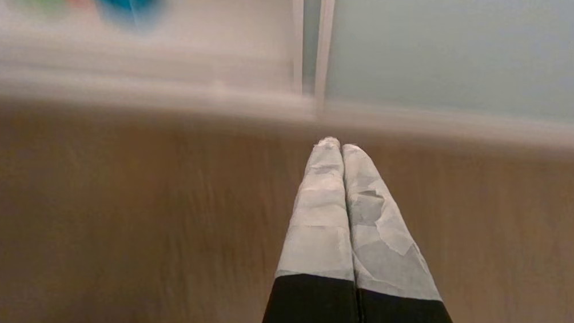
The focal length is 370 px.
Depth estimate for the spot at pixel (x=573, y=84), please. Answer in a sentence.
Looking through the camera, the spot at pixel (x=573, y=84) is about 61.0 centimeters away.
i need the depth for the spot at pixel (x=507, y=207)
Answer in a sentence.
The spot at pixel (x=507, y=207) lies at roughly 78.9 centimeters from the camera.
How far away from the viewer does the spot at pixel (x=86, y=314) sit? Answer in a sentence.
The spot at pixel (x=86, y=314) lies at roughly 68.4 centimeters from the camera.
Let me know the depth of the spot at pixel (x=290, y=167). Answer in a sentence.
Measured from the camera, the spot at pixel (x=290, y=167) is 80.9 centimeters away.
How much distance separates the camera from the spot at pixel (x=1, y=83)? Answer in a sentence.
From the viewpoint of this photo, the spot at pixel (x=1, y=83) is 81.7 centimeters away.
